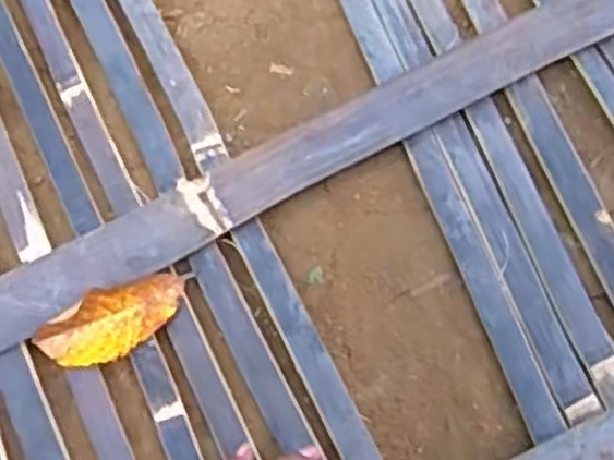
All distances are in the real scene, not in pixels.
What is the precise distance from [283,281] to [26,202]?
212mm

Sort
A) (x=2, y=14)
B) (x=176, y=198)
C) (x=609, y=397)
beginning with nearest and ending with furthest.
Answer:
1. (x=609, y=397)
2. (x=176, y=198)
3. (x=2, y=14)

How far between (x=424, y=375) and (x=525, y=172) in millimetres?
170

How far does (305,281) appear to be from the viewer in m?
0.626

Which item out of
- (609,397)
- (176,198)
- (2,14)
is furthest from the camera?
(2,14)

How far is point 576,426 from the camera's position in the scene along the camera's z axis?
0.552 metres

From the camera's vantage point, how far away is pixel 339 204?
638 millimetres

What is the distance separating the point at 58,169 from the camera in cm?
65.8

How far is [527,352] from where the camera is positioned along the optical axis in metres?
0.578

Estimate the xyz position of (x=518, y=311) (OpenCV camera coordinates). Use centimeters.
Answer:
(15.1, 5.8, 58.7)

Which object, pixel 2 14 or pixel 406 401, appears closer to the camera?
pixel 406 401

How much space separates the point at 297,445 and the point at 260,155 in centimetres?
21.2

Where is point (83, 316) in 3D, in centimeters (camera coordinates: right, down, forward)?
(-16.0, 6.2, 60.0)

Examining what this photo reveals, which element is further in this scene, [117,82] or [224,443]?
[117,82]

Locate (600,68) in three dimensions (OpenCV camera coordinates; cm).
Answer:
(23.0, -12.7, 63.9)

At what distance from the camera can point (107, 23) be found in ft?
2.253

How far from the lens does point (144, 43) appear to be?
67.4 centimetres

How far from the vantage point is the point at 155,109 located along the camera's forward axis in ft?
2.172

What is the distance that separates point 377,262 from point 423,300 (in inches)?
1.78

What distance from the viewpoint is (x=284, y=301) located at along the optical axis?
0.602m

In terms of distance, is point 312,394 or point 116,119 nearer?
point 312,394

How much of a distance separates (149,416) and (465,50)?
36.1 cm

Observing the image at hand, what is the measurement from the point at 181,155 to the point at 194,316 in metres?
0.128
